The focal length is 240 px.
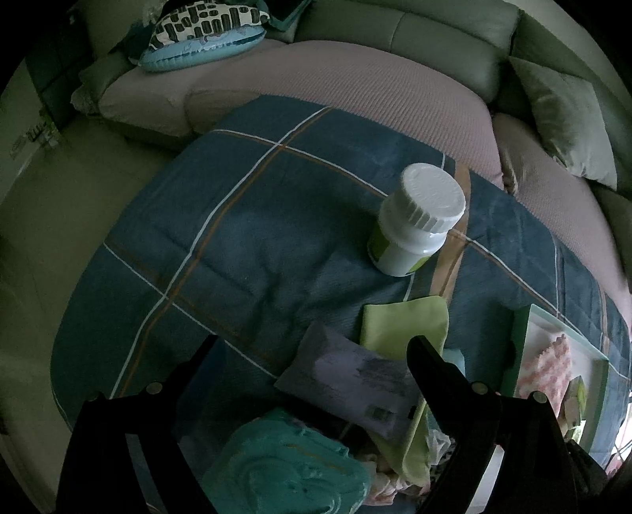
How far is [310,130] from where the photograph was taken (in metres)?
0.292

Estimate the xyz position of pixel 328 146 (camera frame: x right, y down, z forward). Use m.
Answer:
(0.018, -0.159, 0.278)

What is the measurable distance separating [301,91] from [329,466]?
0.531 metres

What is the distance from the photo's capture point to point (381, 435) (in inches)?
5.25

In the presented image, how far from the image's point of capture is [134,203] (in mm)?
233

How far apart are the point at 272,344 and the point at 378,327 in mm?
89

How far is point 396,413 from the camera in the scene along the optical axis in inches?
5.59

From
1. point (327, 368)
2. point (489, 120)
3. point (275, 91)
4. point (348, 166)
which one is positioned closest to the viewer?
point (327, 368)

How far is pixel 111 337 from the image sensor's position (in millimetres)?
173

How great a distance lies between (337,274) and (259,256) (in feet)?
0.239

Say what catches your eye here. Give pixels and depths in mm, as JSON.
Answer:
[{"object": "white pill bottle", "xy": [414, 225], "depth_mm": 150}, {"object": "lime cloth", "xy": [403, 324], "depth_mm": 199}, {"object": "grey paper packet", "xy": [347, 379], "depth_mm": 163}, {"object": "teal plush pouch", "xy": [284, 462], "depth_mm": 92}, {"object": "blue plaid blanket", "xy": [237, 237], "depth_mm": 221}]

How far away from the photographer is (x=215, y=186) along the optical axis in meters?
0.242

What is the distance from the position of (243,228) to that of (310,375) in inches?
5.77

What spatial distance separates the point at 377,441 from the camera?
0.446ft

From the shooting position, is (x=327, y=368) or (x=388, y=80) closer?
(x=327, y=368)

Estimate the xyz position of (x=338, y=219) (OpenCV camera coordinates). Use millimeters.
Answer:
(23, -53, 237)

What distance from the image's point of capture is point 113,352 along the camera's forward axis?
0.550 feet

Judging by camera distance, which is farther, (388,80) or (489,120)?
(489,120)
